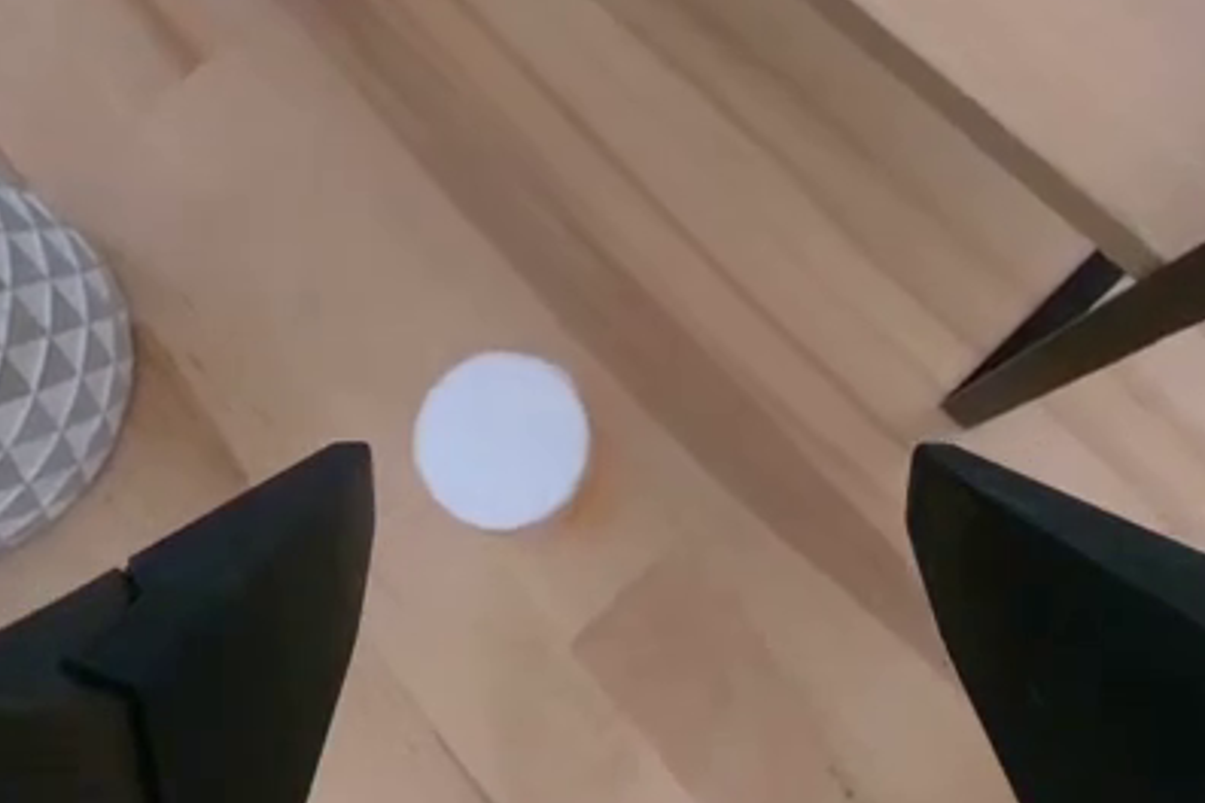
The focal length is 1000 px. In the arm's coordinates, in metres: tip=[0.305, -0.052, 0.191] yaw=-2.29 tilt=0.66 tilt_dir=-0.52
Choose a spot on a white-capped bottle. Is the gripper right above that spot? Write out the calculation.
White-capped bottle: pixel (500, 442)
Where the gripper would land: (694, 558)
Gap right in the picture ≈ -0.046 m
Gap up in the picture ≈ 0.026 m
Picture right, in the arm's axes = (cos(yaw), sin(yaw)) = (cos(-2.29), sin(-2.29)) = (-0.659, -0.752)
Picture up, in the arm's axes = (-sin(yaw), cos(yaw)) = (0.752, -0.659)
Move = gap right × picture right + gap up × picture up = -0.046 × (-0.659, -0.752) + 0.026 × (0.752, -0.659) = (0.050, 0.017) m
New position = tip + move = (0.305, -0.052) + (0.050, 0.017) = (0.355, -0.035) m
Distance to move = √(0.050² + 0.017²) = 0.053 m
Lined up (within 0.02 m)? 0.053 ≥ 0.02, so no
